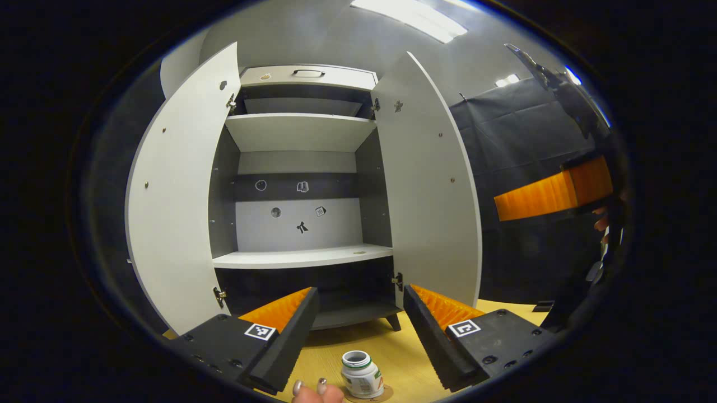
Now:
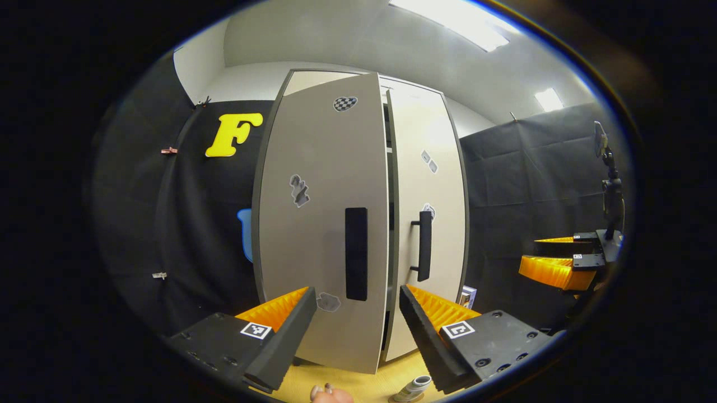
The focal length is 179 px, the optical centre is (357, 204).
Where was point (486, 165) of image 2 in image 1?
hidden
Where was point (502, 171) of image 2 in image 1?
hidden
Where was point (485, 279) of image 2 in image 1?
hidden
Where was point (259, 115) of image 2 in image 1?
hidden
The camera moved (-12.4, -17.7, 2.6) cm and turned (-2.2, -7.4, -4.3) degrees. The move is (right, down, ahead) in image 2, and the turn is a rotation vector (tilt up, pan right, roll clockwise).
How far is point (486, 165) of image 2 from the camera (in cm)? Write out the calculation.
In image 1: hidden, so can't triangulate
Depth ≈ 112.0 cm
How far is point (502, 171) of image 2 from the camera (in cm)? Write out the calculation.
In image 1: hidden, so can't triangulate
Depth ≈ 99.0 cm
